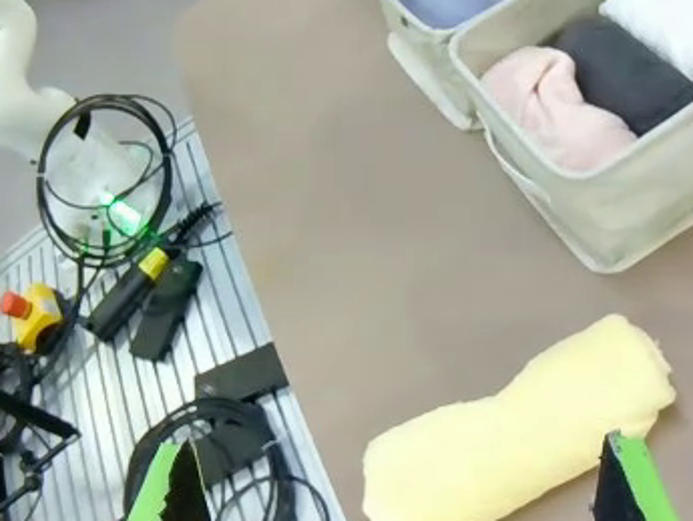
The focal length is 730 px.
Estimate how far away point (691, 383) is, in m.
0.531
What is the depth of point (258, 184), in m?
0.829
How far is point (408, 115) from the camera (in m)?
0.797
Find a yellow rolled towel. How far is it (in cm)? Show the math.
Pixel: (519, 435)
Endpoints: (366, 516), (666, 360)
Apparent size = √((666 - 366)² + (516 - 360)²) = 338 px
True size ≈ 24.1 cm
Distance from the camera = focal length × true size / apparent size = 730 × 24.1 / 338 = 52.1 cm
